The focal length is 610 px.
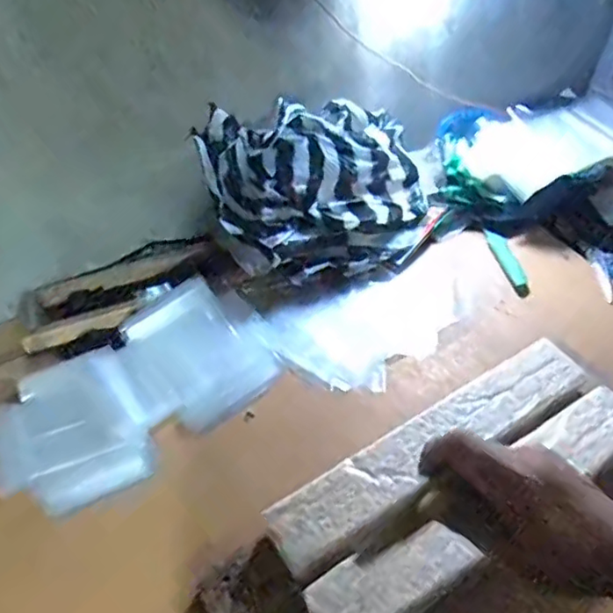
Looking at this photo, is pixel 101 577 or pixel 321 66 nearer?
pixel 101 577

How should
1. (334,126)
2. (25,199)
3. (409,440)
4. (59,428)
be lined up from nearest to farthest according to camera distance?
(409,440) → (59,428) → (25,199) → (334,126)

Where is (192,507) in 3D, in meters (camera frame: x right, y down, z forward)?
(-0.125, 0.221, 0.670)

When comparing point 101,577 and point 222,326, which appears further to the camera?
point 222,326

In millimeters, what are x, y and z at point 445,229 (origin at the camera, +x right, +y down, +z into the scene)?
(216, -119, 943)

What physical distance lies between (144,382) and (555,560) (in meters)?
0.506

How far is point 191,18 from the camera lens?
71.8 centimetres

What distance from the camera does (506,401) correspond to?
641mm

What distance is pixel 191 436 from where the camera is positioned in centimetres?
70.7

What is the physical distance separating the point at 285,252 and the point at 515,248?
0.333m

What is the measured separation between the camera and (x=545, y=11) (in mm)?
941

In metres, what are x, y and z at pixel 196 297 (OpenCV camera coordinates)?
(-0.145, -0.012, 0.799)

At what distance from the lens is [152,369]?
0.740 m

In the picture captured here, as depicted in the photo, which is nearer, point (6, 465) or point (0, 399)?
point (6, 465)

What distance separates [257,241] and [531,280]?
37.1 cm

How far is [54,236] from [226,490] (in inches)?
15.69

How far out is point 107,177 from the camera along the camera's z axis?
0.781 meters

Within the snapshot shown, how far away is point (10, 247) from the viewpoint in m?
0.776

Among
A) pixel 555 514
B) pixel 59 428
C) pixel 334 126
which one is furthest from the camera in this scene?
pixel 334 126

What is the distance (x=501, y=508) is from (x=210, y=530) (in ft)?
1.261

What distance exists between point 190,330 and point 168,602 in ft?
1.022

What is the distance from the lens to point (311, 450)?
0.708 metres

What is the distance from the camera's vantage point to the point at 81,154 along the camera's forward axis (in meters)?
0.748
